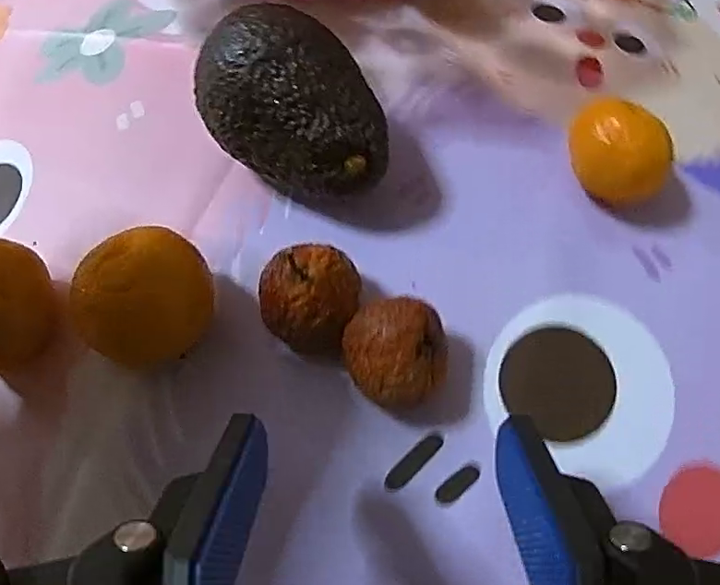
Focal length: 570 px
<question>What's the 3D distance the spot at (164,217) to the small lone mandarin at pixel (621,150), in m?</question>
<answer>0.168 metres.</answer>
<question>which one is more distant the tabletop at pixel (564,235) or the dark pebbly avocado at pixel (291,111)</question>
<answer>The tabletop.</answer>
<question>What depth does the camera see the spot at (140,137) at, in m?</question>
<answer>0.223 metres.</answer>
<question>How much distance separates the camera from the small lone mandarin at pixel (621,150), in m?</question>
<answer>0.177 metres.</answer>
<question>What's the distance to the spot at (648,276) from the camera position, in m?</question>
<answer>0.188 metres.</answer>
<question>Depth-wise, how much farther is the spot at (714,6) than the spot at (164,217), in m?</question>
<answer>0.063 metres.</answer>
<question>i need the depth for the spot at (671,415)
Give it in m.</question>
<answer>0.165 metres.</answer>
